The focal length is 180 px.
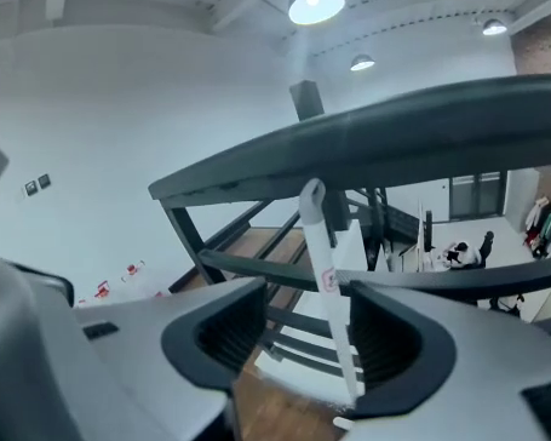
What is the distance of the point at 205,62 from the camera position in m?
1.82

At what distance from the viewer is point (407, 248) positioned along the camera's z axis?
3.09 meters

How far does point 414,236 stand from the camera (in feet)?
12.55

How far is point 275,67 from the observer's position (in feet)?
9.28

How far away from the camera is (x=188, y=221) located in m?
0.51

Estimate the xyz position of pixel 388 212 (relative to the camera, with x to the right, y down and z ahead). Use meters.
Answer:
(2.806, -0.124, 4.061)

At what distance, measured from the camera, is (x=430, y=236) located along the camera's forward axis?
378.1 centimetres

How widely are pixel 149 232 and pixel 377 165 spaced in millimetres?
2095

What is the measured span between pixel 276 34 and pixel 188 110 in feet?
8.76

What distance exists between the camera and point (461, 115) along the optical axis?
0.242ft

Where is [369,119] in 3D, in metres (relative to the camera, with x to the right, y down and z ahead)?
(0.073, -0.079, 0.117)

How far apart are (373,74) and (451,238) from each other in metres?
5.12

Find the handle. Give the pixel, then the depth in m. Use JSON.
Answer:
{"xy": [326, 265], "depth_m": 0.177}

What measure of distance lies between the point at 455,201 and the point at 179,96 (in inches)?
285.62

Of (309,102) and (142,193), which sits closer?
(309,102)

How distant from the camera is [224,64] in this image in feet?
6.66

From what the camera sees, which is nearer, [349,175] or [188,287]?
[349,175]
